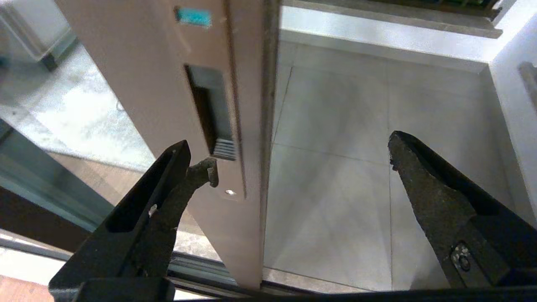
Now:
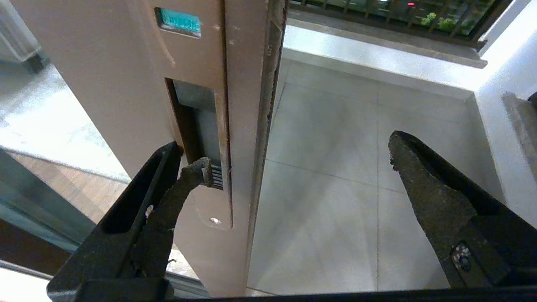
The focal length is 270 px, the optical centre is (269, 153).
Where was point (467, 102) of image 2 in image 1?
[481, 74]
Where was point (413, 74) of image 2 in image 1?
[424, 49]
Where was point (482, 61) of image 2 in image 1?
[496, 30]
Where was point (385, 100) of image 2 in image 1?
[397, 77]
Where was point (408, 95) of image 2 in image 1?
[420, 70]
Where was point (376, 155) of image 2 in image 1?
[390, 131]
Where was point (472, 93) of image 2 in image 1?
[486, 65]
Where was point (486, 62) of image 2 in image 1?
[500, 31]
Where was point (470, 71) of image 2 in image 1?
[484, 42]
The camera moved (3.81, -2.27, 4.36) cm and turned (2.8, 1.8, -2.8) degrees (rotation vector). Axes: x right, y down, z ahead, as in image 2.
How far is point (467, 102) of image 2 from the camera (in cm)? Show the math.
In image 1: (481, 74)
Lens distortion: small
With the camera's turn undone = (481, 74) rotated by (-2.8, -1.8, 2.8) degrees = (468, 100)
Shift in y = 100 - 102 = -2 px, too small to triangulate
Depth by eye ~ 152.0 cm
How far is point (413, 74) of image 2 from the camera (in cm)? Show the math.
In image 1: (424, 49)
Lens distortion: small
With the camera's turn undone = (424, 49) rotated by (-2.8, -1.8, 2.8) degrees = (415, 73)
Shift in x = 415 - 413 = 2 px, too small to triangulate
Depth by eye ~ 164.8 cm
